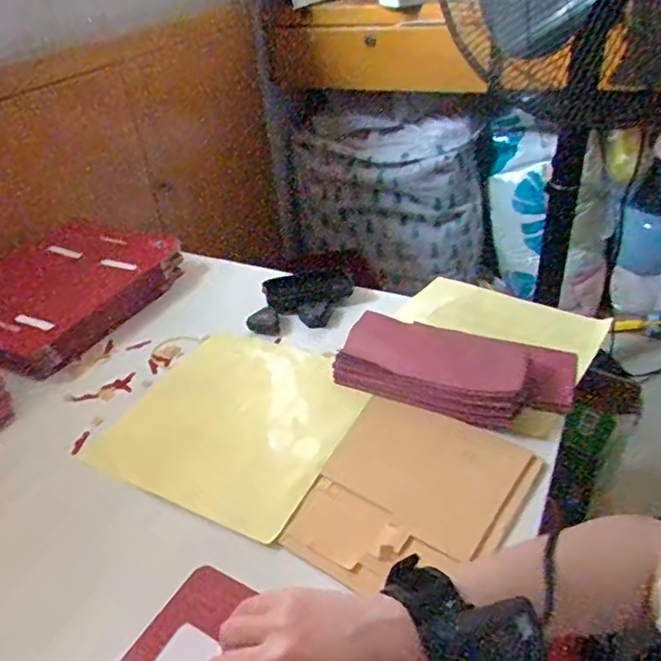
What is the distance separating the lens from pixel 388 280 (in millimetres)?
1602

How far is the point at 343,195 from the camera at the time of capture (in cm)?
146.0

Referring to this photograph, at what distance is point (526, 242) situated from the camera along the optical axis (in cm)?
150.8

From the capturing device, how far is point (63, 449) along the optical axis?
1.793ft

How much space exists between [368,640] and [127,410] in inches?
14.26

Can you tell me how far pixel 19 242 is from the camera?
779mm

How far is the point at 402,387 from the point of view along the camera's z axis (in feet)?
1.875

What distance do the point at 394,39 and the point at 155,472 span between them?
109.4 cm

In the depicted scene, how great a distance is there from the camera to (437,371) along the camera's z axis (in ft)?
1.861

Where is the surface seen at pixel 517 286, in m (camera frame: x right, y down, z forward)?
(0.509, -0.120, 1.587)

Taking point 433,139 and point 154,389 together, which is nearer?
point 154,389

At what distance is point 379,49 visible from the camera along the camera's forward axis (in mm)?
1313

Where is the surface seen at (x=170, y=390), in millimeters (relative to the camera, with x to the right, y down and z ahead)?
(-169, 63, 620)

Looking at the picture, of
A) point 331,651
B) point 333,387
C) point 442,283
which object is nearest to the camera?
point 331,651

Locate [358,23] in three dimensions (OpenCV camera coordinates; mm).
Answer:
(62, -676, 1285)

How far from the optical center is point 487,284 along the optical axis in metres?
1.598

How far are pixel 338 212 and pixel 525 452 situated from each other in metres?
1.066

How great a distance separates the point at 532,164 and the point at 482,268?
29.6cm

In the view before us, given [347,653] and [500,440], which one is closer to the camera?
[347,653]

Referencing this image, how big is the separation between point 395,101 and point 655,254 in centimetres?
77.0

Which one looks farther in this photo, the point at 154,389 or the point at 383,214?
the point at 383,214

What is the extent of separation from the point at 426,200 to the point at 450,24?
1.943 ft

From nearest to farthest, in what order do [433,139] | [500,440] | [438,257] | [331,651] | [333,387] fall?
1. [331,651]
2. [500,440]
3. [333,387]
4. [433,139]
5. [438,257]
